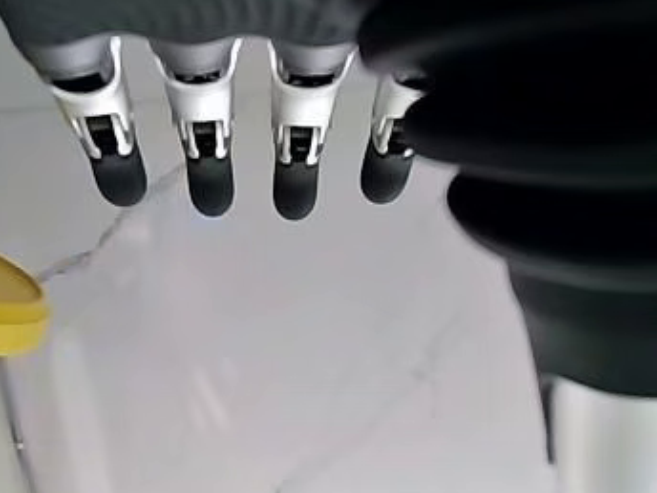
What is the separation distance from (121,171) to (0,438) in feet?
1.987

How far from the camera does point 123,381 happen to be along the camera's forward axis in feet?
2.336

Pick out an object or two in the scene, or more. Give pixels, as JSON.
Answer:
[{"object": "marble wall", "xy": [300, 425]}]

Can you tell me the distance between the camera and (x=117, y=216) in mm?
682

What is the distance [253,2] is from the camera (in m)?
0.070

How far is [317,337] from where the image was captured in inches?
31.29

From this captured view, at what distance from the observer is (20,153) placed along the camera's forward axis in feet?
2.096

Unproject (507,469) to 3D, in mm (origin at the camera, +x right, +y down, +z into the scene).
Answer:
(296, 367, 957)

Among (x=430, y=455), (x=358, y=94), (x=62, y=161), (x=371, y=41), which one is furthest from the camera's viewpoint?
(x=430, y=455)

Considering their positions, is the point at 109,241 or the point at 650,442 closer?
the point at 650,442

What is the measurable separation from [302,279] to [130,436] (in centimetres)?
30.3

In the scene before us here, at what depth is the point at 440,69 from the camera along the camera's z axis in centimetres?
6.6

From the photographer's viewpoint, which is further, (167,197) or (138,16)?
(167,197)

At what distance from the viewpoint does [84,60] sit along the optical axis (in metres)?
0.095

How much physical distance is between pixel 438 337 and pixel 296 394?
0.223 metres

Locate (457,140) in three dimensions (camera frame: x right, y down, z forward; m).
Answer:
(0.013, -0.011, 0.067)

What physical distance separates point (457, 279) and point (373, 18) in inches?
31.82

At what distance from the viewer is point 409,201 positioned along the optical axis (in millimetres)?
805
